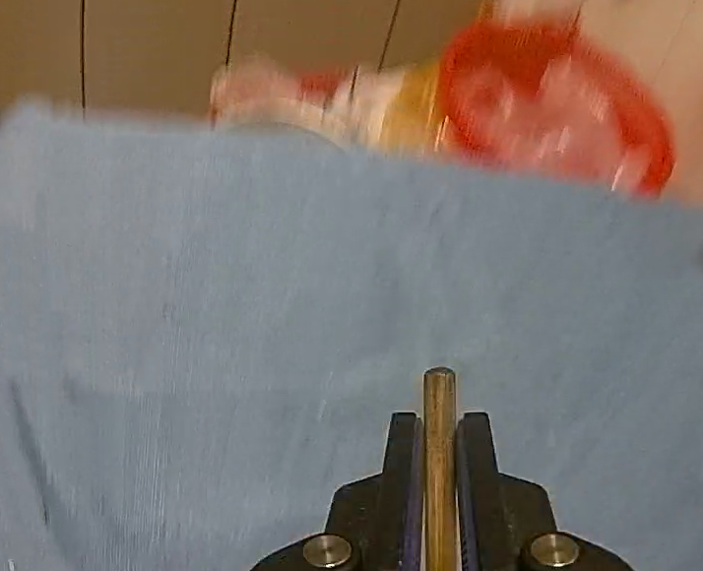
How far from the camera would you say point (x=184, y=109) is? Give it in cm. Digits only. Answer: 141.3
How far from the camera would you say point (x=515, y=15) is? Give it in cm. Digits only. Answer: 105.6
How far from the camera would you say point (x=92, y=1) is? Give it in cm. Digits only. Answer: 117.5
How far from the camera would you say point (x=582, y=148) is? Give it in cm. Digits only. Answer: 60.7
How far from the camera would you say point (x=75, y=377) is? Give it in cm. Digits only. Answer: 27.2
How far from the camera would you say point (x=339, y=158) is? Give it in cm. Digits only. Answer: 43.1
